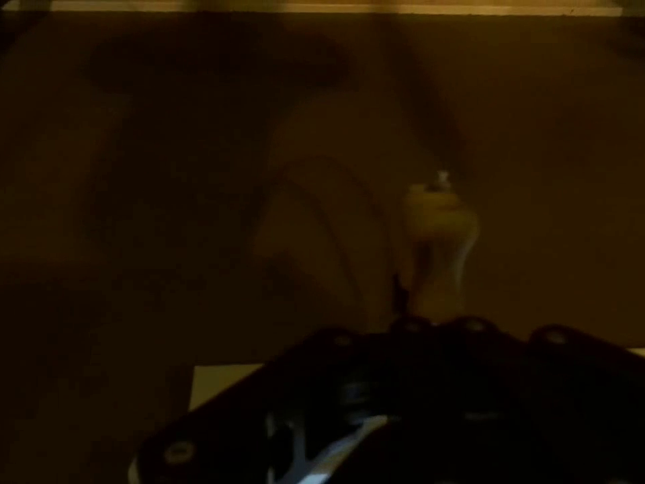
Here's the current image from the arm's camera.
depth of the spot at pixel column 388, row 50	61 cm
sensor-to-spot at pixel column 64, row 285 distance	37 cm
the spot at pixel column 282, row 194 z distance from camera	44 cm
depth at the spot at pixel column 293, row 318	36 cm
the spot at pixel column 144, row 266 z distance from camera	39 cm
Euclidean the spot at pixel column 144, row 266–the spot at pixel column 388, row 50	40 cm
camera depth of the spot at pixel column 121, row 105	51 cm
